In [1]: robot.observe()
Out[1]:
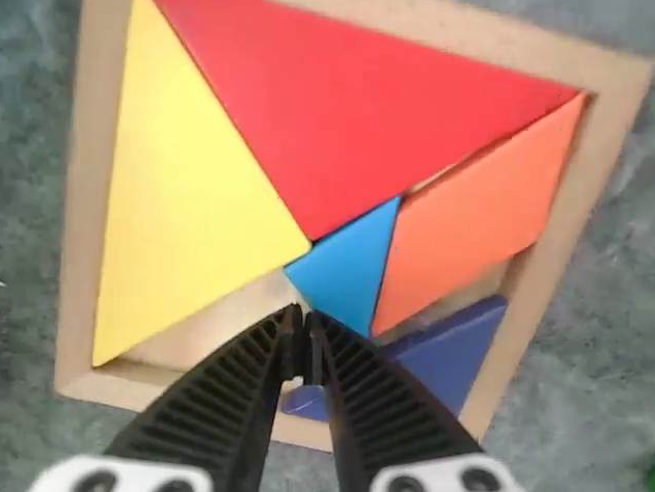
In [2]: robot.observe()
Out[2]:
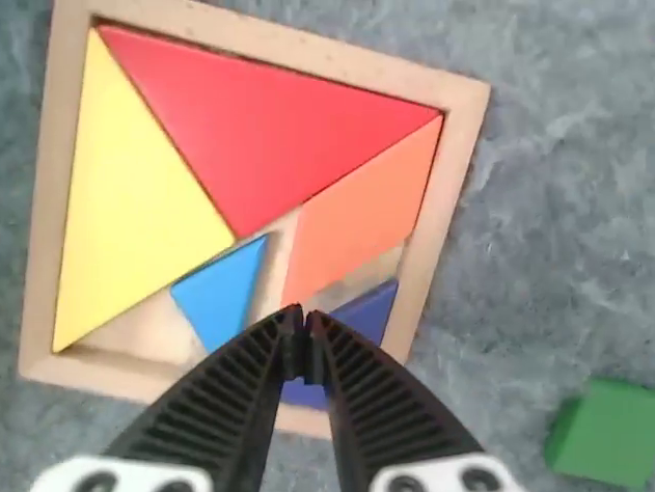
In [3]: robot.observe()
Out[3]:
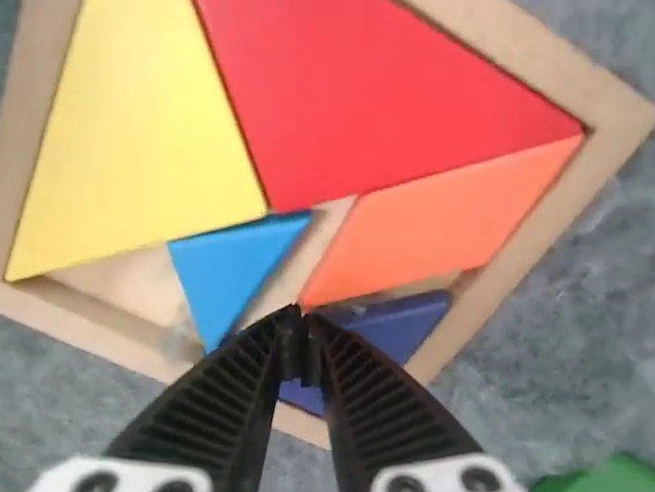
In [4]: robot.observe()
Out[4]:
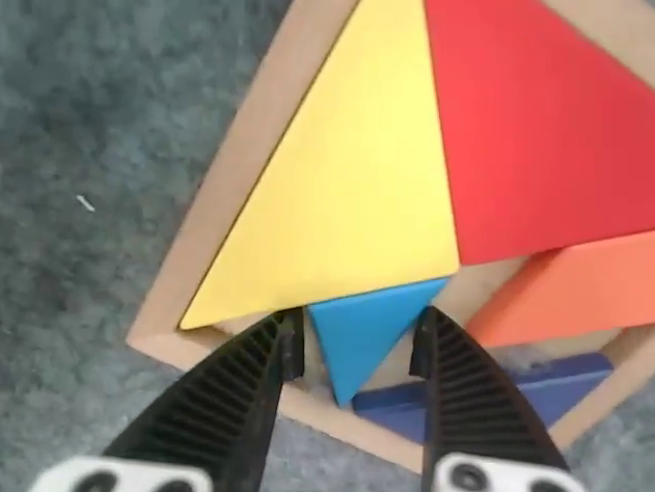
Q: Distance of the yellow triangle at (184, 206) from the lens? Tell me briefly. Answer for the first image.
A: 11.8 cm from the camera.
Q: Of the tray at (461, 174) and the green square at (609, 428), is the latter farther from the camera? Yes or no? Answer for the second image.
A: Yes.
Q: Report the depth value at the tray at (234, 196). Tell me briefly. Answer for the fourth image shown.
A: Around 10.6 cm.
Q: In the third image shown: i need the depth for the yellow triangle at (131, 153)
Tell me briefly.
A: It's roughly 10.7 cm from the lens.
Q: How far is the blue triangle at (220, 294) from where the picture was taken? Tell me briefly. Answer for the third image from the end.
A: About 15.7 cm from the camera.
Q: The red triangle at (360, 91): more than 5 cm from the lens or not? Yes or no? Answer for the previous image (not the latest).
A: Yes.
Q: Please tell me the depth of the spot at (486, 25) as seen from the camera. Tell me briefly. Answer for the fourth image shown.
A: Roughly 9.0 cm from the viewpoint.
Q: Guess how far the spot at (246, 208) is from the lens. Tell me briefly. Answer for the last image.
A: Looks like 10.7 cm.
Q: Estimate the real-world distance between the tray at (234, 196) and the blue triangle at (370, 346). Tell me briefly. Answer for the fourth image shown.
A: approx 5.3 cm
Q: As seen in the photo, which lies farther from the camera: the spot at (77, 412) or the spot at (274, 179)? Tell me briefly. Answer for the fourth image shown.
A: The spot at (77, 412).
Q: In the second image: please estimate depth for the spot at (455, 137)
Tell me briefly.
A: The depth is 14.5 cm.
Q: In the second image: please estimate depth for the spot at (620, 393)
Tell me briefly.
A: I'd estimate 16.8 cm.
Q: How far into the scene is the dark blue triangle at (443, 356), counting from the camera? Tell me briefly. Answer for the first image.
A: It's 13.3 cm away.
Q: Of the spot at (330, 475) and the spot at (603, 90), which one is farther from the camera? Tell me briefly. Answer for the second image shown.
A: I think the spot at (330, 475).
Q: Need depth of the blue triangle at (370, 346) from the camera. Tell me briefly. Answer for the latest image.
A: 12.5 cm.
